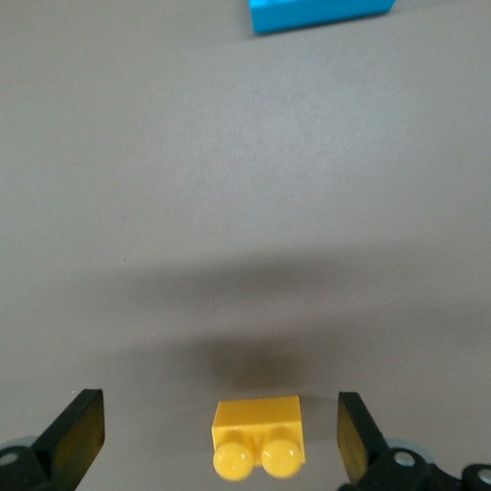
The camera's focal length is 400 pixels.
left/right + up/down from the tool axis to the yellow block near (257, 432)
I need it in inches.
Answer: right by 1 inch; down by 3 inches
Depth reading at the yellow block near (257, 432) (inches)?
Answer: approximately 10 inches
